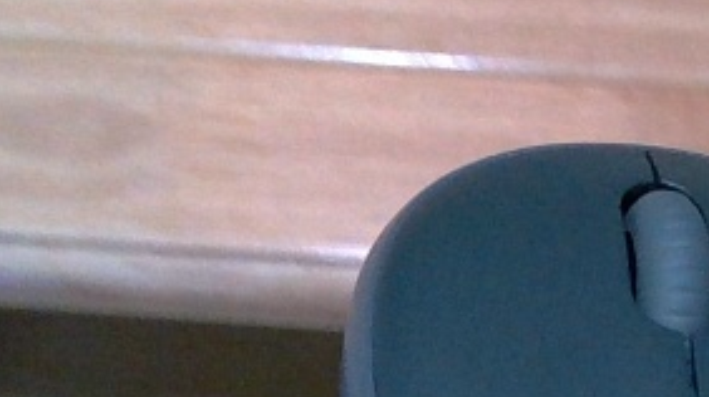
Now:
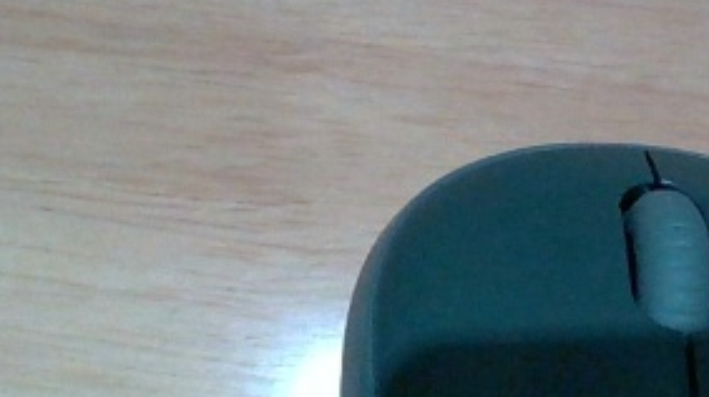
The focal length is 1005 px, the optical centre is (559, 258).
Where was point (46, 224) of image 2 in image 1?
out of view
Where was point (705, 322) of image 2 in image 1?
moved
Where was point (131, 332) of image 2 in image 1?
out of view
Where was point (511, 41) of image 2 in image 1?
out of view
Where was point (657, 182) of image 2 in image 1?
on the gripper
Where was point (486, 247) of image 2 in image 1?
moved
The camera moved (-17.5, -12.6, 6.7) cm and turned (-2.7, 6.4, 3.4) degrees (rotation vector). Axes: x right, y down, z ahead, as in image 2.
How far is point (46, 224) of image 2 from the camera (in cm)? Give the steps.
Match in image 1: out of view, so can't triangulate
Estimated depth ≈ 13.3 cm
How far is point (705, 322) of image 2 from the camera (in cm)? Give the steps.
Match in image 1: it moved, so can't triangulate
Estimated depth ≈ 8.8 cm
